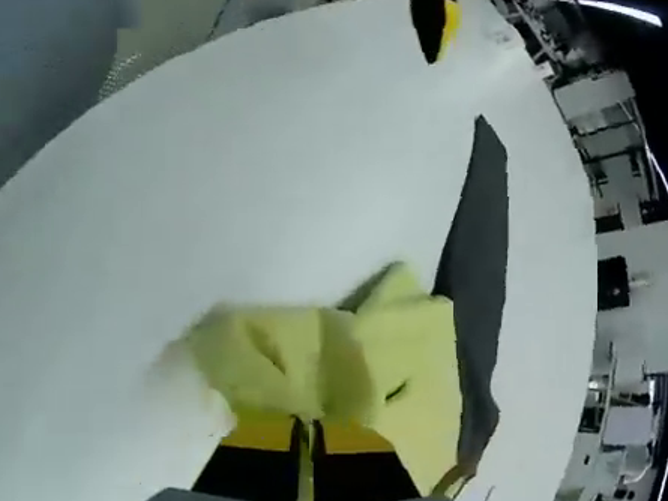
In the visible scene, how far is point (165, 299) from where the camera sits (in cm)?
14.0

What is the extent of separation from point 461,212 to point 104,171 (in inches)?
12.00

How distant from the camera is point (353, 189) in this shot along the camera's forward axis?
224 mm

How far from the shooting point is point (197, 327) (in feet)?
0.480

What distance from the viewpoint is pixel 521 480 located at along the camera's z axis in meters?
0.367

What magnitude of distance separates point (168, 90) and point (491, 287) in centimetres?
35.0

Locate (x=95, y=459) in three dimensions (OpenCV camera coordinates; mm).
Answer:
(-117, 105, 98)

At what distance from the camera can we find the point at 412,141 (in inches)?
10.96

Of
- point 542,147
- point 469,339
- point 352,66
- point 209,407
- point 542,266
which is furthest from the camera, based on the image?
point 542,147

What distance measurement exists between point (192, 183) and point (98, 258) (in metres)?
0.065

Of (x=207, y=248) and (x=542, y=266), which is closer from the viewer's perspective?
(x=207, y=248)

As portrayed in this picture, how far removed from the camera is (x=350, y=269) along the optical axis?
210mm

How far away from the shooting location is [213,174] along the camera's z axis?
165 millimetres

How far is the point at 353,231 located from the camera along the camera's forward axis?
0.711 feet

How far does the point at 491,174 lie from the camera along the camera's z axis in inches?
14.75

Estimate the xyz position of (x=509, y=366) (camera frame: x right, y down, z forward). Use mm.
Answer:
(226, 141, 338)

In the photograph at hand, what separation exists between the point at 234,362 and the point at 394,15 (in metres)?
0.431

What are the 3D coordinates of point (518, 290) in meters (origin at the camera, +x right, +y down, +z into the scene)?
(0.251, 0.049, 0.375)

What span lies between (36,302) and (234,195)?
0.123 meters

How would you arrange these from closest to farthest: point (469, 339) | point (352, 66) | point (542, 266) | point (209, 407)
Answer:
point (209, 407) → point (352, 66) → point (469, 339) → point (542, 266)

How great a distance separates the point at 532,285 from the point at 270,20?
47.0cm

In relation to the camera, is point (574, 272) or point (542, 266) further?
point (574, 272)
